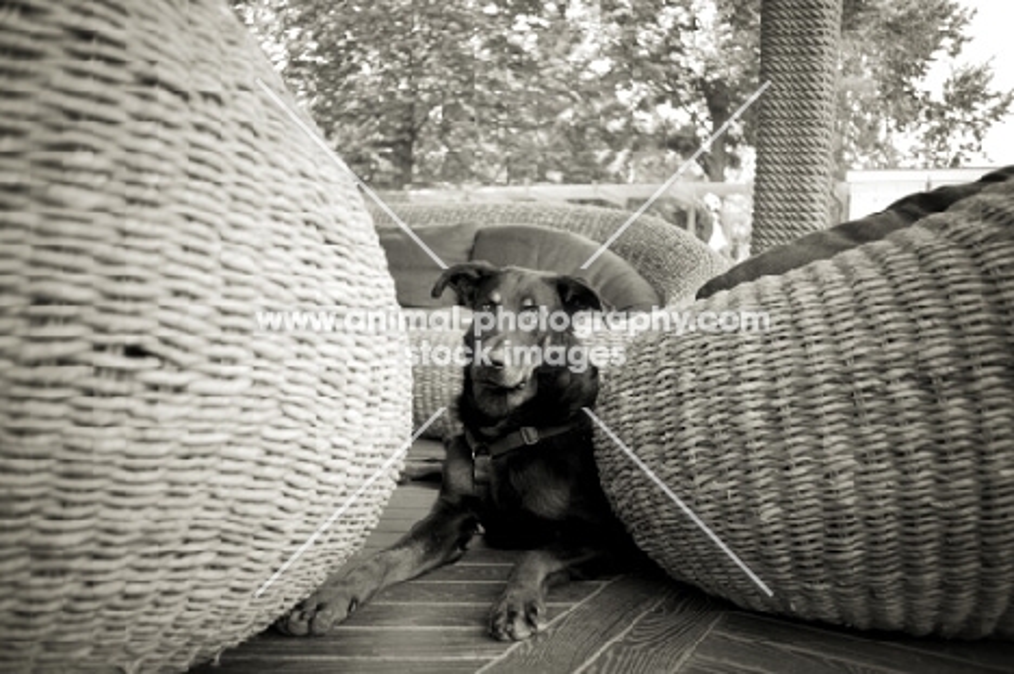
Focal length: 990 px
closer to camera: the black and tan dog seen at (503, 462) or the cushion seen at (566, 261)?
the black and tan dog
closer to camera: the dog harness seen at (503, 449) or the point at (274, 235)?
the point at (274, 235)
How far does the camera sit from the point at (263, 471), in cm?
about 99 centimetres
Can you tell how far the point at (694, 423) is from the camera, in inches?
about 50 inches
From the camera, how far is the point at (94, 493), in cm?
about 91 centimetres
